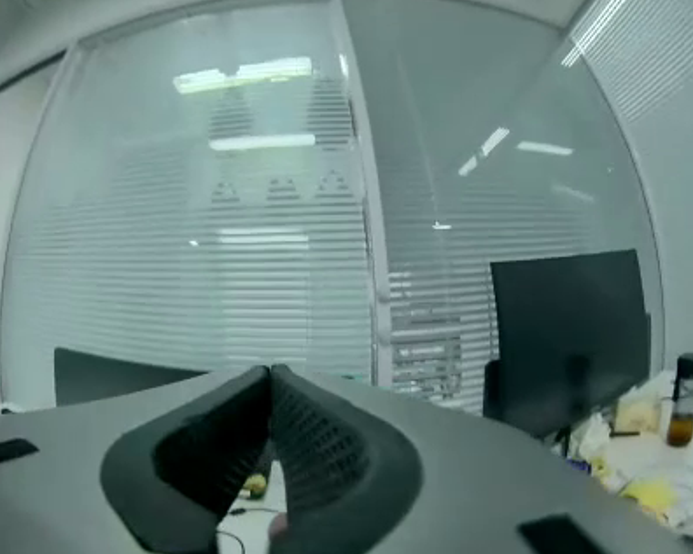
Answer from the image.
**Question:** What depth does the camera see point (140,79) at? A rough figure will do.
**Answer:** about 638 millimeters

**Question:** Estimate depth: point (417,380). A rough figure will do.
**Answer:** about 664 millimeters

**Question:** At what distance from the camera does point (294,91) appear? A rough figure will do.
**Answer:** about 720 millimeters

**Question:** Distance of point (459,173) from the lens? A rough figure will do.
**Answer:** about 753 millimeters

